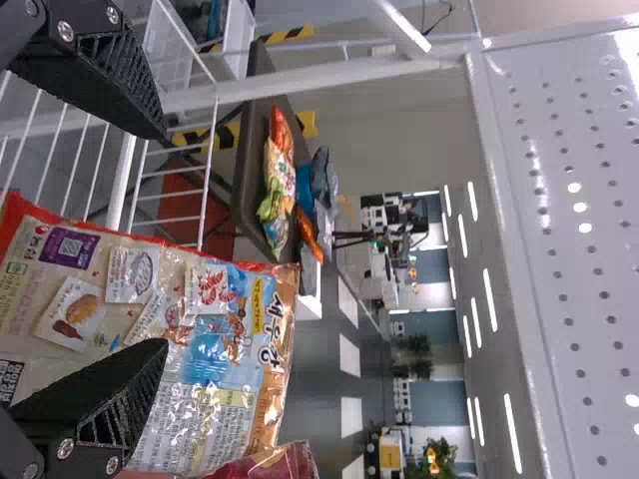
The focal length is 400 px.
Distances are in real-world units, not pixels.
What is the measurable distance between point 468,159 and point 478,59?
6.765 feet

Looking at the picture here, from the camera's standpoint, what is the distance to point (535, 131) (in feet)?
0.994

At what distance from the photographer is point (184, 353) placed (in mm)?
255

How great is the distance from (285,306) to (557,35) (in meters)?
0.323

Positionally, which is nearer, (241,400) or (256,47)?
(241,400)

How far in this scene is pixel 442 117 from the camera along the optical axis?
2.020 m

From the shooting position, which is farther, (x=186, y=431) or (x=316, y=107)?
(x=316, y=107)

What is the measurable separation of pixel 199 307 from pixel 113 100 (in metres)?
0.184

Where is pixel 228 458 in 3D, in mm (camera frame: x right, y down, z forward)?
(-61, 141, 248)

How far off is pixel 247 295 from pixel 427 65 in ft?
0.854

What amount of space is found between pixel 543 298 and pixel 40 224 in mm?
335

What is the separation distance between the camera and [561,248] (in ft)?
0.878

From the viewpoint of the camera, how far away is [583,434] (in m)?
0.227

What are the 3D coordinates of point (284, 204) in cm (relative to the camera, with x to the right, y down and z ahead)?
(-13.3, -11.1, 131.4)

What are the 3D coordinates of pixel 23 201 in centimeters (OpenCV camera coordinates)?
(-20.6, -2.5, 26.7)

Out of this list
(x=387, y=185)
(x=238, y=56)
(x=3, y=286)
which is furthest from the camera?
(x=387, y=185)

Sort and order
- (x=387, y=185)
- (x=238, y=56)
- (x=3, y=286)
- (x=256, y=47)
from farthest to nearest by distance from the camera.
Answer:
(x=387, y=185), (x=238, y=56), (x=256, y=47), (x=3, y=286)

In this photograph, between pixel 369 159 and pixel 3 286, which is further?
pixel 369 159

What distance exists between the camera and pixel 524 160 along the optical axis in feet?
0.972

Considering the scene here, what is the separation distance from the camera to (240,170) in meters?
1.169

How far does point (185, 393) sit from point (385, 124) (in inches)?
79.42

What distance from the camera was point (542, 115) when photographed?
0.307 metres

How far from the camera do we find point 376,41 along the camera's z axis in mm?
1863
